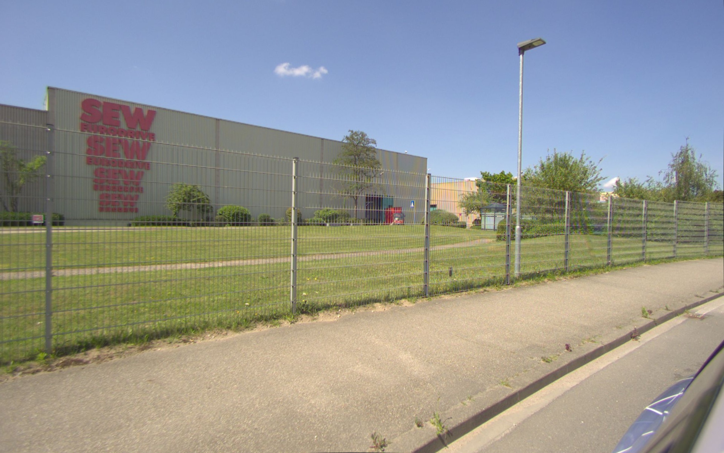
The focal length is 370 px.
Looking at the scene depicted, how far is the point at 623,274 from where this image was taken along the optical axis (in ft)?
31.4

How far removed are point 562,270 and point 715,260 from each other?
843 centimetres

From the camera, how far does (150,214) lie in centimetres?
3945

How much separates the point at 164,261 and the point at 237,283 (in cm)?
444

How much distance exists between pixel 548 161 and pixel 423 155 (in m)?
46.6

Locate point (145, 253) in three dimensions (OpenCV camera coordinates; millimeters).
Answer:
(-6290, 905, 11136)

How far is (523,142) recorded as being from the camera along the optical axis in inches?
328

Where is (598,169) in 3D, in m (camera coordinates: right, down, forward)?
(13.52, -2.82, 20.98)

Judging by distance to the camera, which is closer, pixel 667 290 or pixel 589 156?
pixel 667 290

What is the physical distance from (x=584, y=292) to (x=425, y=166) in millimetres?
63097

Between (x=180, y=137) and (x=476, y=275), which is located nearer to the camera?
(x=476, y=275)

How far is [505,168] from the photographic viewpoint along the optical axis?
46.7 meters

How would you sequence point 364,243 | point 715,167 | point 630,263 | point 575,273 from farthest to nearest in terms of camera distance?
point 715,167
point 364,243
point 630,263
point 575,273

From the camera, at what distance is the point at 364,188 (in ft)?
194

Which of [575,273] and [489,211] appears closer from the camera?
[489,211]

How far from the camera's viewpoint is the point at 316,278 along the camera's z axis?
23.7ft

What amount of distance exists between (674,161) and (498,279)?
40.7 m

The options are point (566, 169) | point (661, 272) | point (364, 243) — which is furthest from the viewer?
point (566, 169)

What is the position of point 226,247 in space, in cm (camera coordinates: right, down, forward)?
(-459, 86, 1320)

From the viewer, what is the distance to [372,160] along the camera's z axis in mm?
49565

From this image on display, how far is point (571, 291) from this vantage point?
24.1 ft

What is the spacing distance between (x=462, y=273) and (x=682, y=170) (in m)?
38.2

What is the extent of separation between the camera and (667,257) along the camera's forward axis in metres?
12.8
